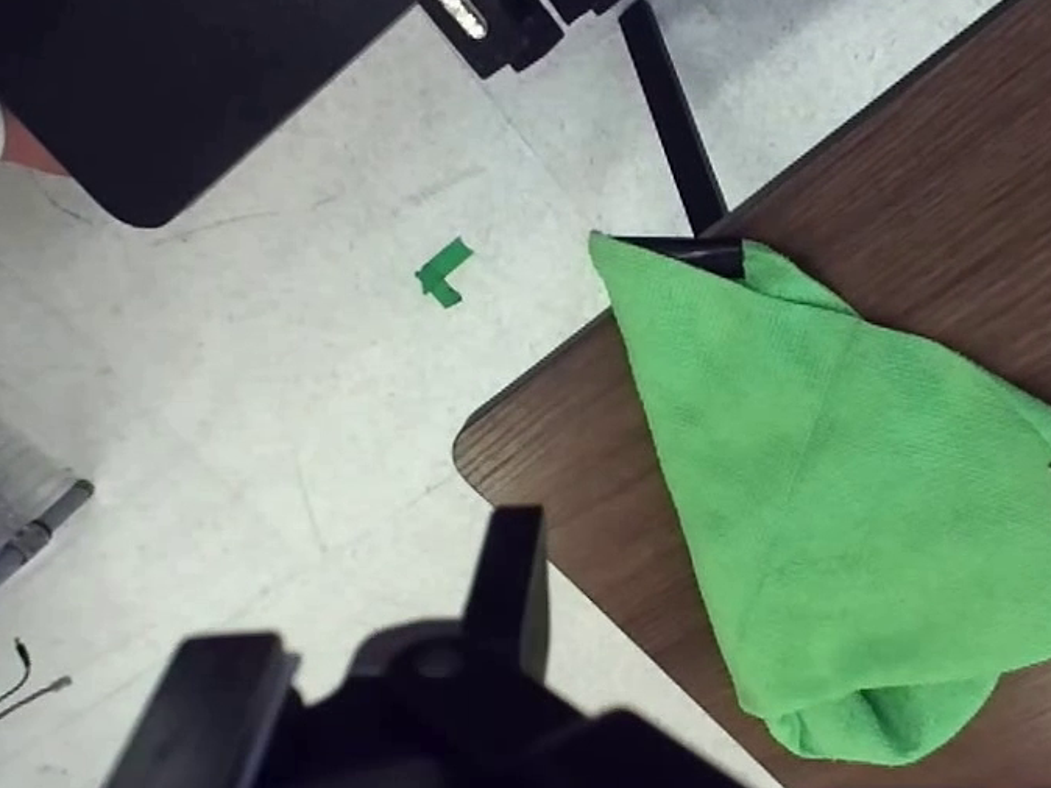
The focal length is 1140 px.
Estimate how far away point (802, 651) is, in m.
0.468
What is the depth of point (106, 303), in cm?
136.8
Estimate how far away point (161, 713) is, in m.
0.103
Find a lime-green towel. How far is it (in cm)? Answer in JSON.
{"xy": [900, 573], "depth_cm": 44.7}
